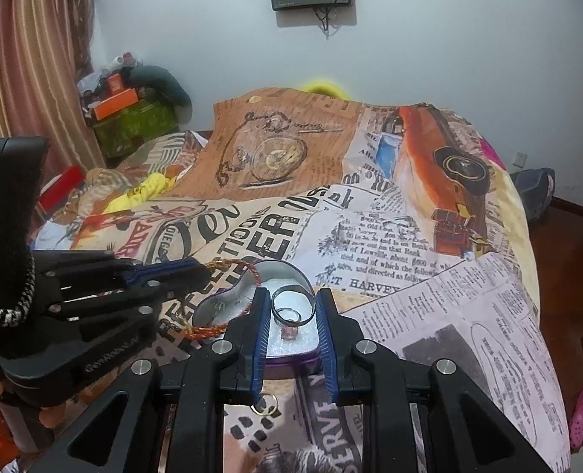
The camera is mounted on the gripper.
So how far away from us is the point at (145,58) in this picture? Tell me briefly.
Its depth is about 52.0 inches.

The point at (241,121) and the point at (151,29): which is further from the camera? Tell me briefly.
The point at (151,29) sits farther back.

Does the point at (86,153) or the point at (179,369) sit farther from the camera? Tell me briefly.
The point at (86,153), by depth.

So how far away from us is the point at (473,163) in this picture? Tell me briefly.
About 18.9 inches from the camera.

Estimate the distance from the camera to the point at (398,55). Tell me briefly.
Its depth is about 38.8 inches.

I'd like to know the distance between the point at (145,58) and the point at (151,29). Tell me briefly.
Best guess: 9.0 inches.

